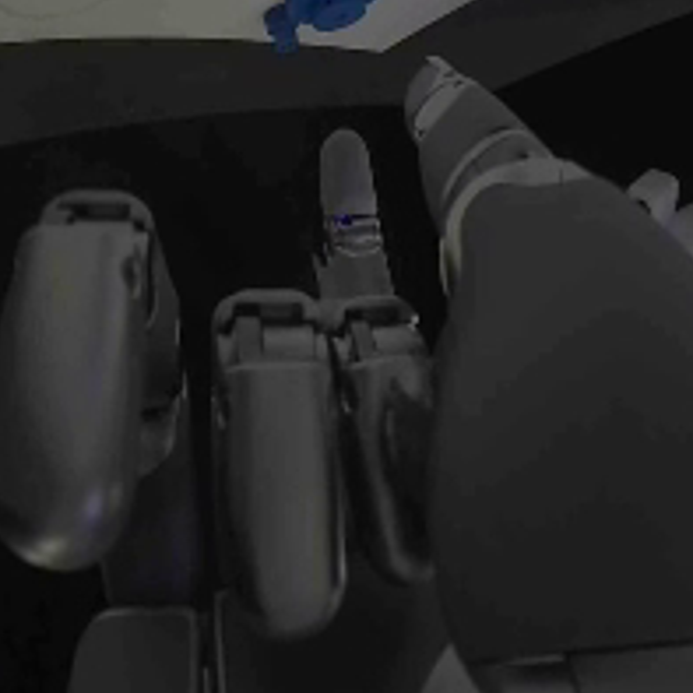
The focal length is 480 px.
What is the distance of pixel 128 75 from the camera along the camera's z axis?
30.4 cm

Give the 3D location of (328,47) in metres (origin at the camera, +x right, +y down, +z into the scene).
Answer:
(-0.022, -0.204, 0.379)

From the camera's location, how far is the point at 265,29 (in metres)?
0.306

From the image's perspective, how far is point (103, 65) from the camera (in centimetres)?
27.4

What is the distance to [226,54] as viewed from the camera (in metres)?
0.330

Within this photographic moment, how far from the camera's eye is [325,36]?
13.94 inches

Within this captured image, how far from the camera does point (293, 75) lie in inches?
16.85

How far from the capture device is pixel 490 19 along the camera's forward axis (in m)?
0.412

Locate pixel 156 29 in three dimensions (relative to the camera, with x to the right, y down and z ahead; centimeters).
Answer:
(-12.3, -14.7, 25.6)

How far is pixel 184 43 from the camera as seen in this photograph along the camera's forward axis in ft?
0.948

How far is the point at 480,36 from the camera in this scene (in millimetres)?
462
